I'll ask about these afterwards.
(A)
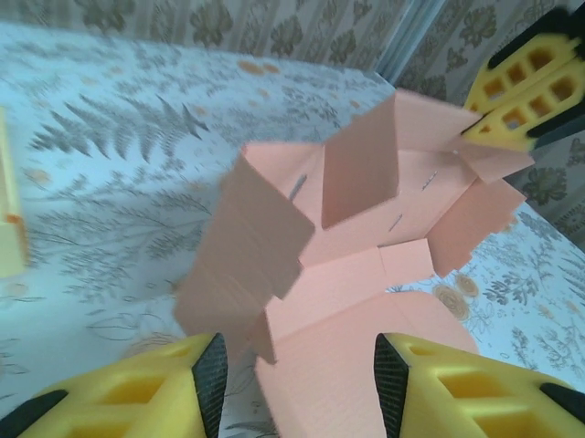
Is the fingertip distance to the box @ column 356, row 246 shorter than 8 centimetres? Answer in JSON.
{"value": false}
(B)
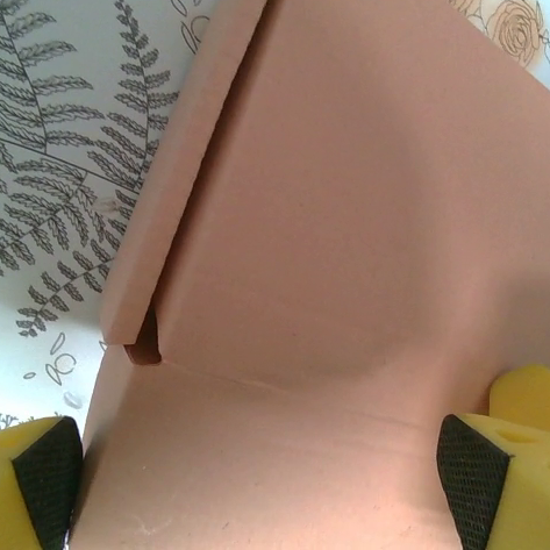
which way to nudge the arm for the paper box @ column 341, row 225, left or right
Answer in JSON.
{"value": "right"}
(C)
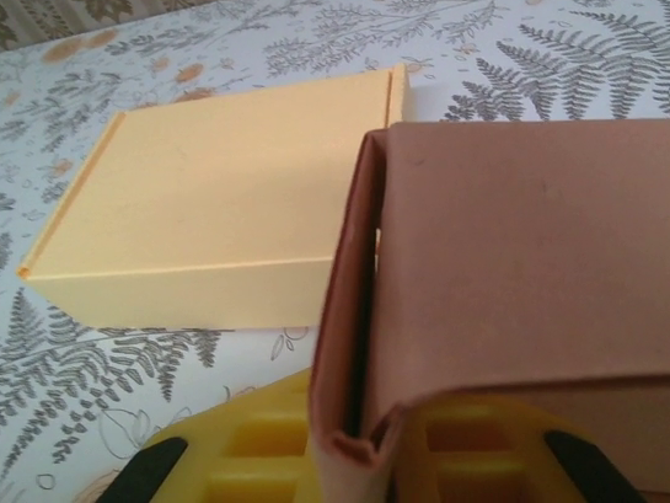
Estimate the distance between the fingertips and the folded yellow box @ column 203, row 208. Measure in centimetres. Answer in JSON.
{"value_cm": 11.4}
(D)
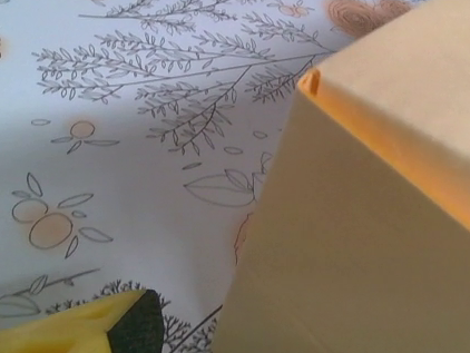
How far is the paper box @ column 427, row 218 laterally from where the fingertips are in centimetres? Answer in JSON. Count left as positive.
{"left_cm": -1.6}
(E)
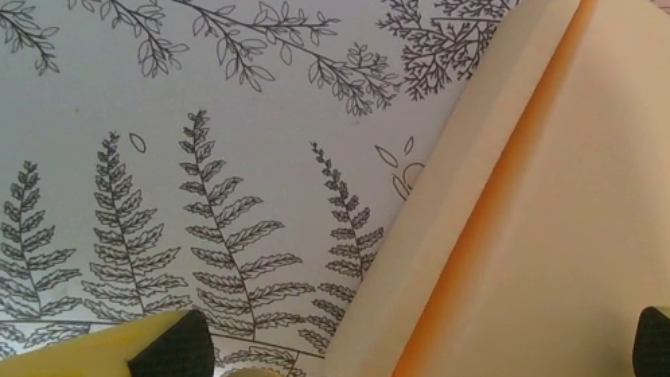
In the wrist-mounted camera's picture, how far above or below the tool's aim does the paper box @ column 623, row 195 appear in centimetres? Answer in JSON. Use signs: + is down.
{"down_cm": -1.7}
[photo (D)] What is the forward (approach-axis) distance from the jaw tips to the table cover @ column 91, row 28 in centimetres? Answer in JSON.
{"value_cm": 13.2}
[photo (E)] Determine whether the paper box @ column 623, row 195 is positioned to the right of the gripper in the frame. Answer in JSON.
{"value": true}
